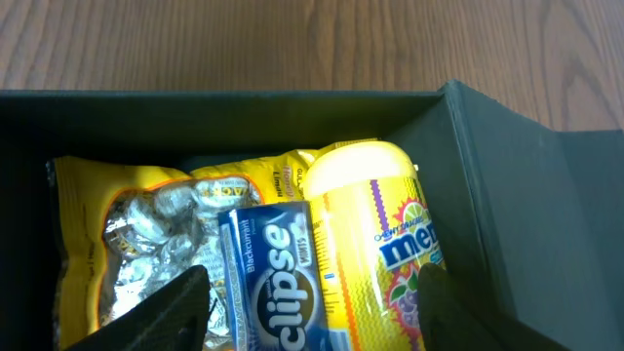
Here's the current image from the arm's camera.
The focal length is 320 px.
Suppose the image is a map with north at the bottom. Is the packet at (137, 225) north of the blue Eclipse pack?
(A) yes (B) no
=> B
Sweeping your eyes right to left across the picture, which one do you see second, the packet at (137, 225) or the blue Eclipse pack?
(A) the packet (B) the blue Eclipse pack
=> A
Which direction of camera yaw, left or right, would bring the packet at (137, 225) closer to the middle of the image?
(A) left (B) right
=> A
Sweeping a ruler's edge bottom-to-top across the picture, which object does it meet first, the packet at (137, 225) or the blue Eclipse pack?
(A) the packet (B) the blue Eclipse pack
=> B
